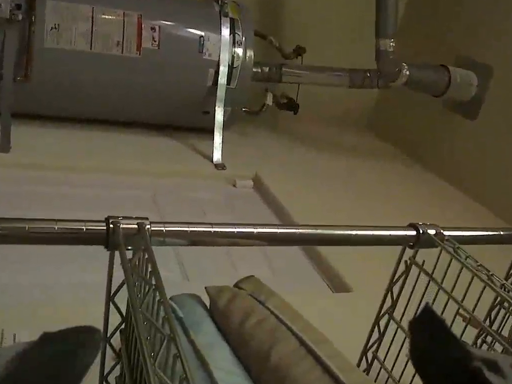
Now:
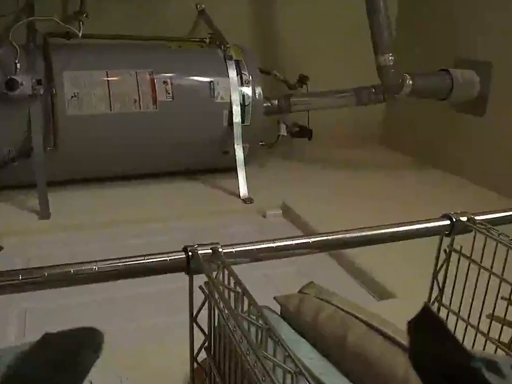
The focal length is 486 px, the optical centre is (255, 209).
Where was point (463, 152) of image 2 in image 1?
[447, 153]
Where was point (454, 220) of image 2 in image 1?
[421, 231]
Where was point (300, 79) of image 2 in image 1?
[296, 50]
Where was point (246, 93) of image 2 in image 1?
[236, 55]
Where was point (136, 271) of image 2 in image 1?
[45, 237]
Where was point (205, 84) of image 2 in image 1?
[195, 38]
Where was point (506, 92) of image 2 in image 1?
[501, 101]
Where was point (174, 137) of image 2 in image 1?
[154, 88]
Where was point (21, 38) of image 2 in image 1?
out of view
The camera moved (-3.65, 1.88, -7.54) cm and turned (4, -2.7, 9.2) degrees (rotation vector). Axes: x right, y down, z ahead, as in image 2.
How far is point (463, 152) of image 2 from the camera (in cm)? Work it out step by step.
Match in image 1: (447, 153)
Lens distortion: small
With the camera's turn undone = (447, 153) rotated by (-4, 2.7, -9.2) degrees = (463, 154)
Parallax in y = 154 - 152 = 2 px, too small to triangulate
Depth ~ 259.1 cm
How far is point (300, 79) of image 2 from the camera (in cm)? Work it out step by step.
Match in image 1: (296, 50)
Lens distortion: small
With the camera's turn undone = (296, 50) rotated by (-4, 2.7, -9.2) degrees = (295, 80)
Parallax in x = 295 - 300 = -5 px, too small to triangulate
Depth ~ 274.9 cm
